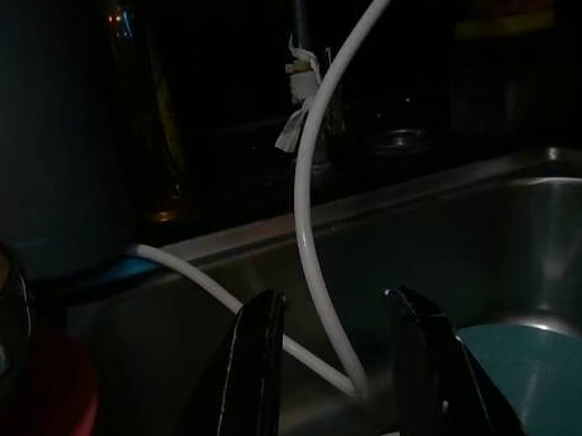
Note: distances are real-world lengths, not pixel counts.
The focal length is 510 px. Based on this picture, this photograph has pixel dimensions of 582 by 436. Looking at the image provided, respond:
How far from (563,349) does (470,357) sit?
522mm

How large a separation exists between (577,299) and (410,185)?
219mm

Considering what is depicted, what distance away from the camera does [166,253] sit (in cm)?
42.6

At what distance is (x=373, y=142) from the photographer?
0.563 metres

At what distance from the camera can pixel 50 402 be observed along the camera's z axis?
0.681 feet

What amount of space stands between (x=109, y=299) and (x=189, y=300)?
0.204 ft

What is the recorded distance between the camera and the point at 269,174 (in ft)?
1.756

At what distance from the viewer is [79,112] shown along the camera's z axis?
14.05 inches

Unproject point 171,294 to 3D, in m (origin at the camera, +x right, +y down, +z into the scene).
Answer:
(-0.097, 0.062, 0.425)

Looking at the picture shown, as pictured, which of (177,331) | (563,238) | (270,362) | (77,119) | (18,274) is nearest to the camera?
(270,362)

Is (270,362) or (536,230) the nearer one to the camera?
(270,362)

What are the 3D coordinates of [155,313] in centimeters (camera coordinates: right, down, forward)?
(-10.9, 7.6, 41.7)

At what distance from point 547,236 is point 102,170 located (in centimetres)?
43.2

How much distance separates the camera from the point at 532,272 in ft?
1.807

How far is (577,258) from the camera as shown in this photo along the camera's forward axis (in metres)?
0.526

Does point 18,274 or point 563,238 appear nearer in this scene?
point 18,274

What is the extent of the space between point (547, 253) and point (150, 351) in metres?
0.405

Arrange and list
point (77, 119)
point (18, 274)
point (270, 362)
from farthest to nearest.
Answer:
point (77, 119), point (18, 274), point (270, 362)

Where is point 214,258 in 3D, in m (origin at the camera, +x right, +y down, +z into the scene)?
(-0.065, 0.034, 0.440)

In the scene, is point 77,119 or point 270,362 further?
point 77,119

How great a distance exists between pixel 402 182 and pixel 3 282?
38.3 centimetres

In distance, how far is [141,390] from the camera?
0.396 meters

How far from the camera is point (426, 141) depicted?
0.564 meters
